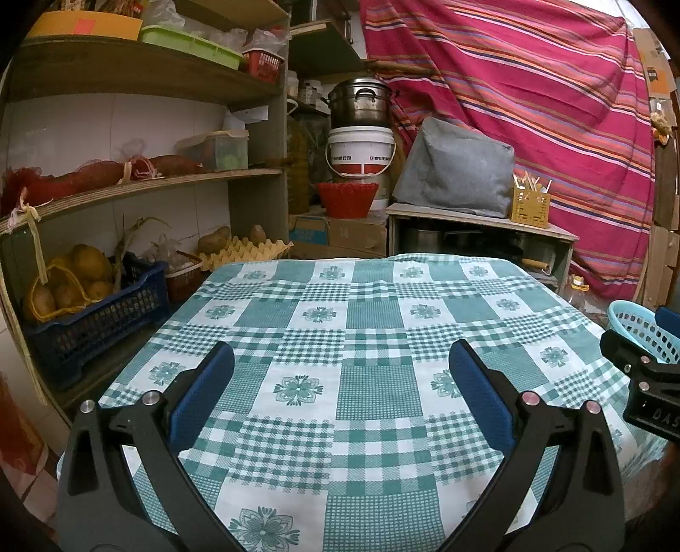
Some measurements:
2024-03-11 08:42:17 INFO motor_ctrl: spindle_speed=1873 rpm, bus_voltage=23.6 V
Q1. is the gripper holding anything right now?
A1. no, its jaws are open and there's nothing between them.

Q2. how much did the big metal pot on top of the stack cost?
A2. i can't tell what the pot cost from a photo.

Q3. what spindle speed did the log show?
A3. 1873 rpm

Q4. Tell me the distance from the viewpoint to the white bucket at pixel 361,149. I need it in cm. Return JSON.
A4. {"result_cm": 99.8}

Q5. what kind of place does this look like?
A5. it looks like a cluttered pantry or storage room with wooden shelves.

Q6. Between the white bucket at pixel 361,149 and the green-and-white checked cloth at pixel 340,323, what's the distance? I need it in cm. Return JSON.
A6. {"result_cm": 86.3}

